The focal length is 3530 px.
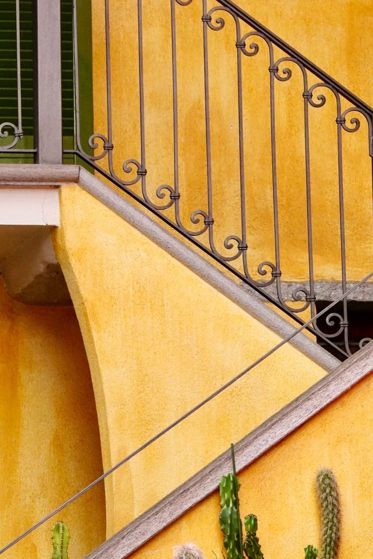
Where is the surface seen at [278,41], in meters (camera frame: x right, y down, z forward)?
(0.39, -1.02, 15.11)

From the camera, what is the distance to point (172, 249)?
577 inches

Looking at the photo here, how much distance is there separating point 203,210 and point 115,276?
2.90 metres

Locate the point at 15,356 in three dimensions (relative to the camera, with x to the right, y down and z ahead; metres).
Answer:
(-0.80, 0.36, 16.42)

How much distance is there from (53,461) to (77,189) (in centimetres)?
209

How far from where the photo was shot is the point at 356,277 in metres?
17.6

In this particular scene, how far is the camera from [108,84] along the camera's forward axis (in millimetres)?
16299

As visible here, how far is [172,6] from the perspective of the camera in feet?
49.7

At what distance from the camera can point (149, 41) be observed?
694 inches

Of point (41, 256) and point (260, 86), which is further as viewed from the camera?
point (260, 86)

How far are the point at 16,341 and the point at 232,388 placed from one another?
2.11 meters

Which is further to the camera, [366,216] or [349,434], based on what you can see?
[366,216]

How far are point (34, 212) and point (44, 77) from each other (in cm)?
60

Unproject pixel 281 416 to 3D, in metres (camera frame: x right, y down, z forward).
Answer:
(0.35, 0.50, 12.91)

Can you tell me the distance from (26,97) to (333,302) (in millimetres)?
3668

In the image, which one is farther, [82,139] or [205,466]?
[82,139]

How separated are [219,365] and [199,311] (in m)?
0.24

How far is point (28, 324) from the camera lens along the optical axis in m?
16.5

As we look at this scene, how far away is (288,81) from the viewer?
58.6 ft

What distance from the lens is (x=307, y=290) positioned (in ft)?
55.5

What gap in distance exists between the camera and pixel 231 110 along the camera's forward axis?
17.7 metres
